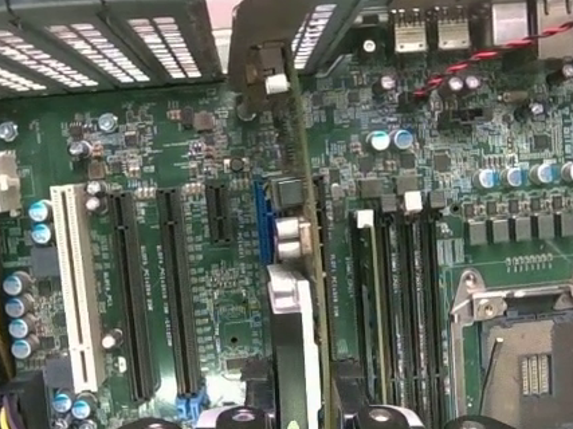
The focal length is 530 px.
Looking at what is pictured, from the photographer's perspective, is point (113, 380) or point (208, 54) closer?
point (208, 54)

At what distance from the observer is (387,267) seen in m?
0.233

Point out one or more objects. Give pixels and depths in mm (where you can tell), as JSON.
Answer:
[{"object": "gpu", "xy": [299, 421]}, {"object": "silver processor socket", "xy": [540, 355], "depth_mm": 242}]

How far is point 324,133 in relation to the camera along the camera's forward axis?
23.0 cm

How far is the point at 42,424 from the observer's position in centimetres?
22.1

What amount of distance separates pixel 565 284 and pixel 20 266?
0.242m

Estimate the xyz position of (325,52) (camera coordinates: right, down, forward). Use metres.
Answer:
(0.014, -0.058, 0.189)

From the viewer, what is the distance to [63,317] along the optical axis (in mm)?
228

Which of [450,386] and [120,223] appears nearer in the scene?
[120,223]

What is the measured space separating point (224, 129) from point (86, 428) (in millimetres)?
145

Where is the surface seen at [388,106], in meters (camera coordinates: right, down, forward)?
(0.044, -0.047, 0.231)

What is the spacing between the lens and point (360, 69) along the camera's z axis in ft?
0.750

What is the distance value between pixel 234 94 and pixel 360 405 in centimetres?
15.0

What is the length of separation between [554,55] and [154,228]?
17.6cm

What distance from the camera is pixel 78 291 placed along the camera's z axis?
215 mm

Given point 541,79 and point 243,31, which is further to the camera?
point 541,79

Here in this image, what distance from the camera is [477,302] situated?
236 millimetres

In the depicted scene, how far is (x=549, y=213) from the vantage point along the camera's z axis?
0.777 ft
